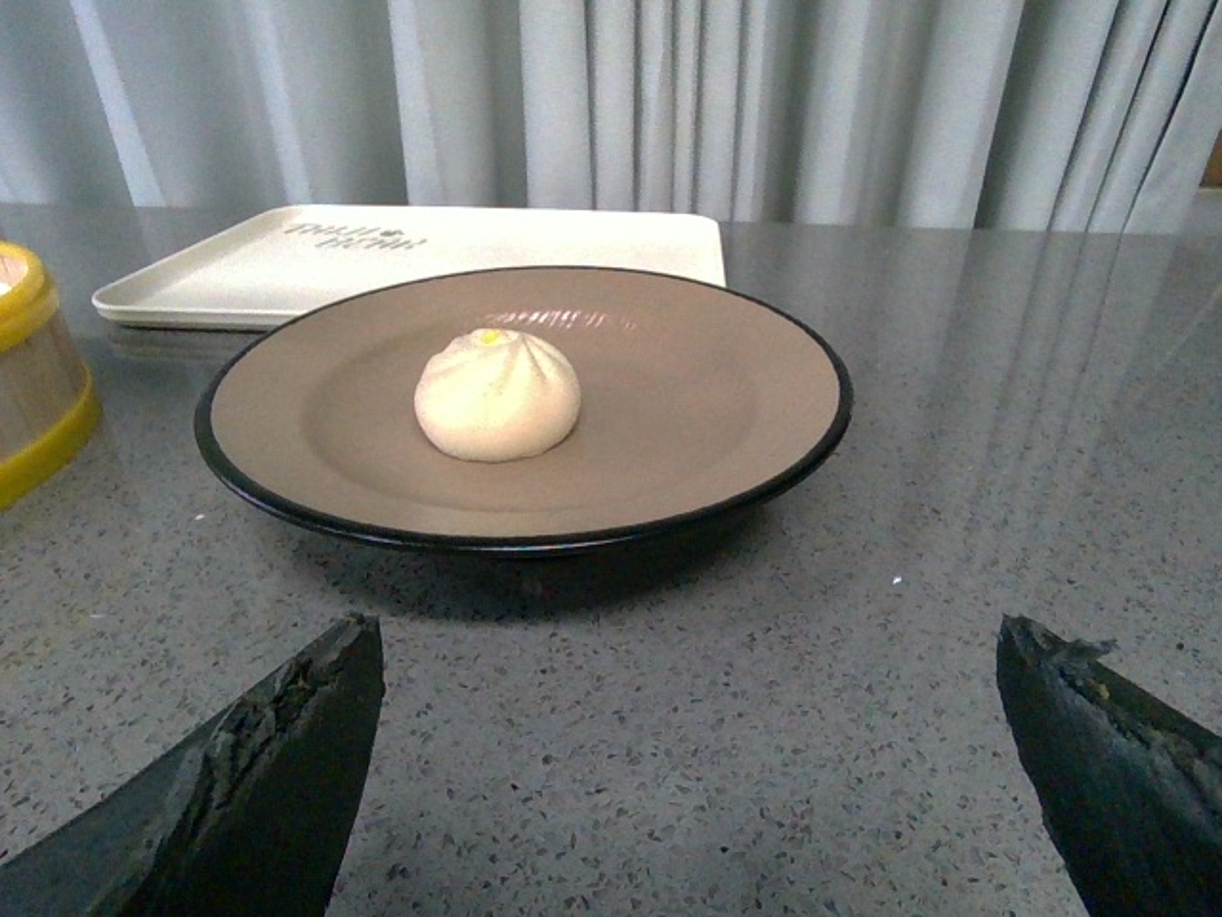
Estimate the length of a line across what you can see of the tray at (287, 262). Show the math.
Physical span: about 42.7 cm
Edge pixels: (111, 283), (716, 226)
Span in the image = sqrt((716 - 111)^2 + (283 - 226)^2) = 608 px
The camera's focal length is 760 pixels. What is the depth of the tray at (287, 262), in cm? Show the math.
Distance = focal length * physical span / span in the image = 760 * 42.7 / 608 = 53.4 cm
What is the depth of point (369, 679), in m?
0.094
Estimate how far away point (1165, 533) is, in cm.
27.4
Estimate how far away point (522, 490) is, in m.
0.268
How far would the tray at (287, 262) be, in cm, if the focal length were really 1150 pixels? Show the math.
Distance = focal length * physical span / span in the image = 1150 * 42.7 / 608 = 80.8 cm
